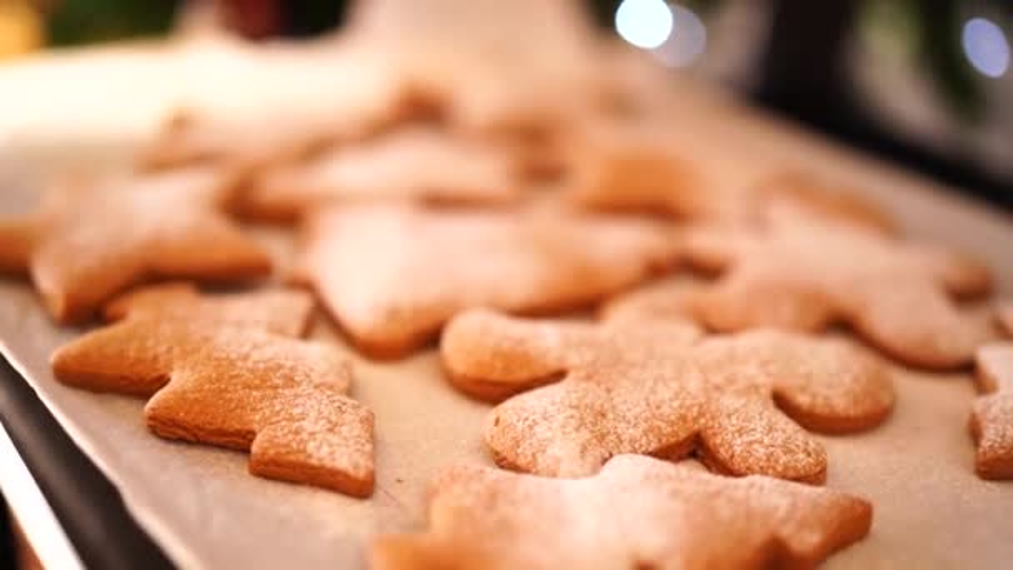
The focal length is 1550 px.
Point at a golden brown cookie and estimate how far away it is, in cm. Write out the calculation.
Position in the image: (660, 394)
Edge pixels: (450, 377), (890, 407)
Size in pixels = √((890 - 450)² + (407 - 377)²) = 441 px
Actual size ≈ 7.0 cm
Distance = focal length × actual size / size in pixels = 1550 × 7.0 / 441 = 24.6 cm
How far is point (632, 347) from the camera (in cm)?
25.5
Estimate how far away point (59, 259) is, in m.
0.265
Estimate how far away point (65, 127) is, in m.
0.321
